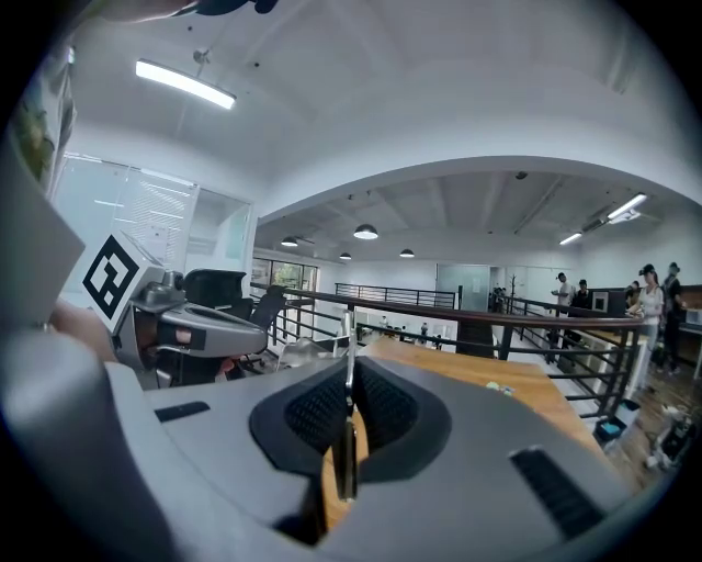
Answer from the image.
Question: What depth does the camera see point [228, 352] at? (in m) Digits only.
Answer: 0.12

Question: Tell me whether point [429, 291] is closer to the camera than point [426, 212]. Write 1 for yes and 0 for no.
Answer: 0

Question: From the camera's point of view, how much farther is point [204, 255] than point [376, 373]? (in m) Digits only.
Answer: 2.15

Question: Give me the range from the camera to point [272, 164]. (in m) Digits only.
Answer: 2.62

Question: What's the distance between point [376, 373] and point [272, 164]? (in m) Digits only.
Answer: 3.71

Question: I'd like the distance from the camera to point [395, 170]. (in m) Digits only.
Answer: 1.29

